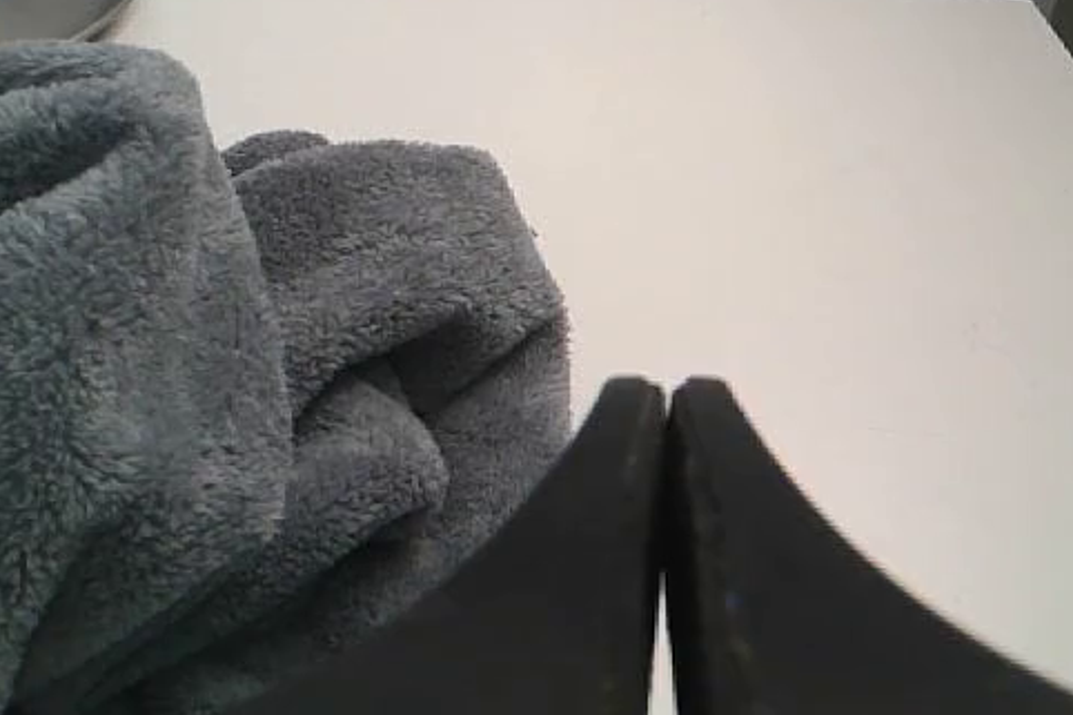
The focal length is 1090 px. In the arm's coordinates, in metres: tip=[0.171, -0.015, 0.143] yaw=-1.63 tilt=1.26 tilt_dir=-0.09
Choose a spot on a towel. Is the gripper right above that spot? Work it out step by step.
Towel: at (257, 379)
Where the gripper would land: below the picture
Gap right in the picture: about -0.076 m
Gap up in the picture: about 0.094 m
Picture right, in the arm's axes = (cos(yaw), sin(yaw)) = (cos(-1.63), sin(-1.63)) = (-0.059, -0.998)
Picture up, in the arm's axes = (-sin(yaw), cos(yaw)) = (0.998, -0.059)
Move = gap right * picture right + gap up * picture up = -0.076 * (-0.059, -0.998) + 0.094 * (0.998, -0.059) = (0.098, 0.070) m
Target = tip + move = (0.171, -0.015) + (0.098, 0.070) = (0.269, 0.055) m
Length of the move = sqrt(0.098^2 + 0.070^2) = 0.120 m
Lined up (within 0.02 m)? 0.120 >= 0.02, so no
